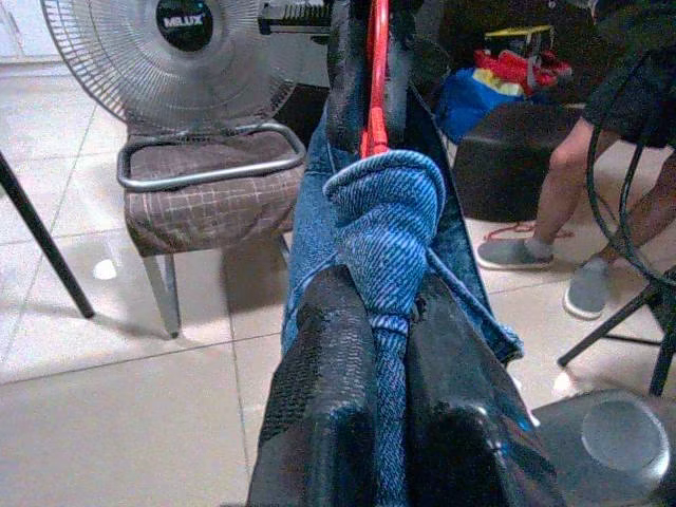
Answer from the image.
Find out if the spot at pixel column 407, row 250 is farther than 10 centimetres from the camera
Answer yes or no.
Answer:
No.
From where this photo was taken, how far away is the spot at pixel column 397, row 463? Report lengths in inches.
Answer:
2.5 inches.
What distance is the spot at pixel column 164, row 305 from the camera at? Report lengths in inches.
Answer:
39.8 inches.
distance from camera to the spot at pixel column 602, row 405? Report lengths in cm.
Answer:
33.4 centimetres.
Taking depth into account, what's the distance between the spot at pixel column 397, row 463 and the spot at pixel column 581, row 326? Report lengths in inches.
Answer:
52.8 inches.
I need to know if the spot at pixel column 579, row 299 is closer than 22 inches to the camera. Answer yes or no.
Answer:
No.
